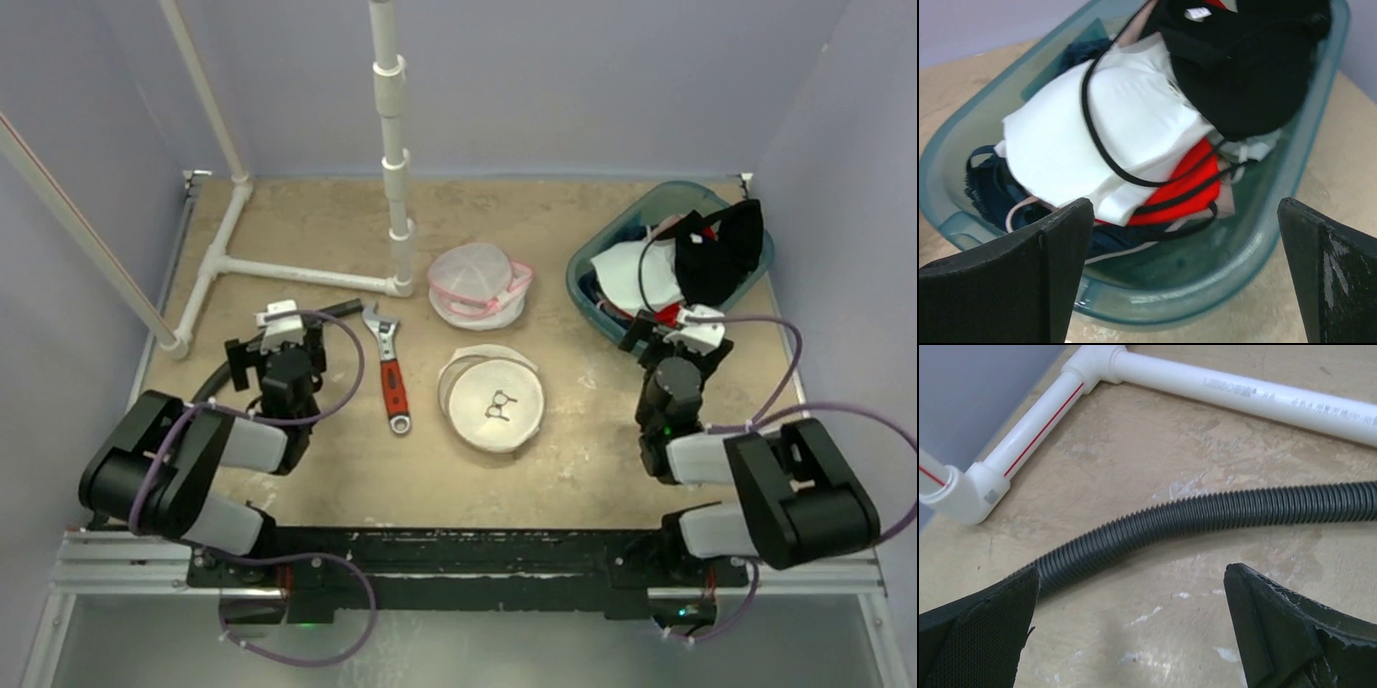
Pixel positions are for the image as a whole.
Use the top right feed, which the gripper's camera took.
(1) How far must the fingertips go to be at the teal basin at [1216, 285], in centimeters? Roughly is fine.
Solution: About 4 cm straight-line.
